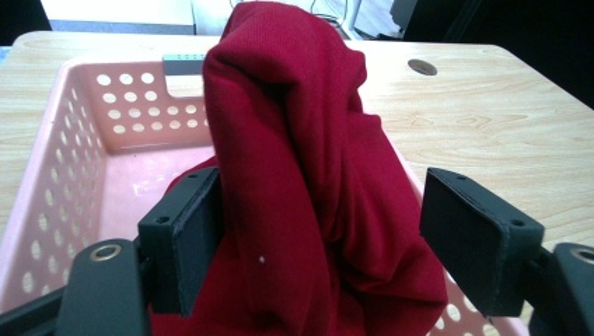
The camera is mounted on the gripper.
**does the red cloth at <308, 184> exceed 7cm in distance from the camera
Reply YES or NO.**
YES.

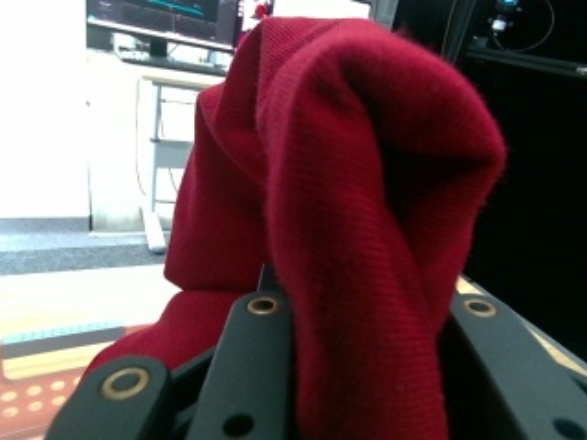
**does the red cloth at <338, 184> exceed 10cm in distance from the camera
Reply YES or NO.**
NO.

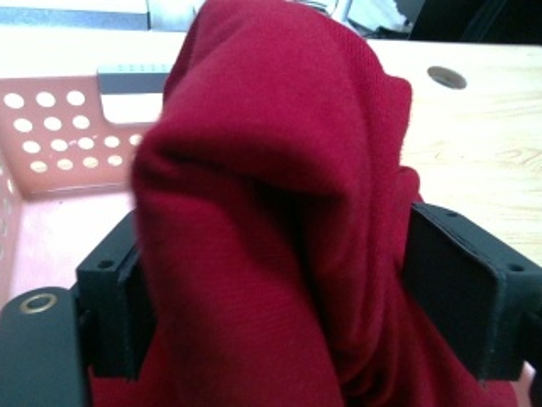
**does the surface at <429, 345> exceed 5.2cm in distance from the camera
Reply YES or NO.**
YES.

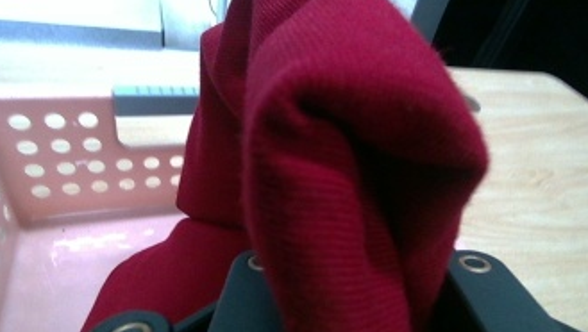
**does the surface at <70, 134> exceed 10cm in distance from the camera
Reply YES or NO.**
YES.

